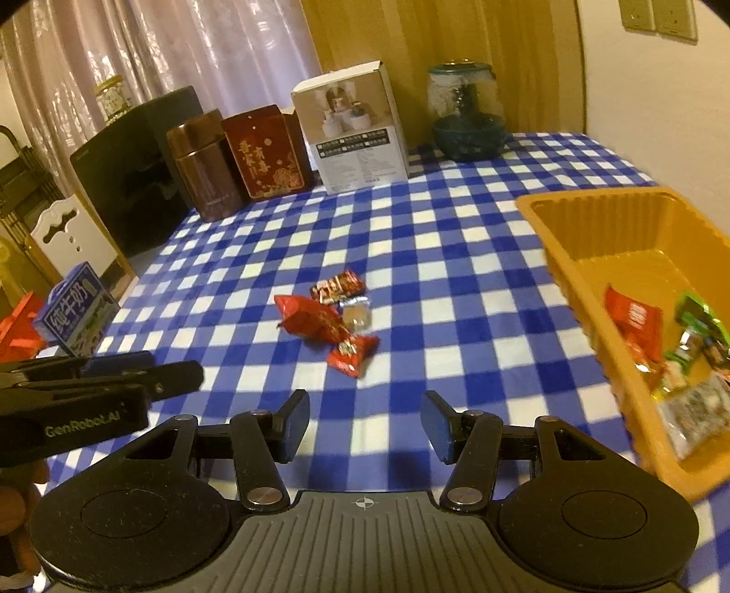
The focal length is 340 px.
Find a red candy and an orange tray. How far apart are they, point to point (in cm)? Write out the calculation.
Red candy: pixel (305, 318), depth: about 27.7 cm
Orange tray: pixel (639, 239), depth: about 26.7 cm
Offset in the image plane: about 35.1 cm
Depth offset = 27.7 - 26.7 = 1.0 cm
Straight-line distance = sqrt(offset in the image plane^2 + depth offset^2) = sqrt(35.1^2 + 1.0^2) = 35.1 cm
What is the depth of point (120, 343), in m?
0.374
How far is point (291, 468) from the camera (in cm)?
22.1
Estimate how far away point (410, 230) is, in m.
0.395
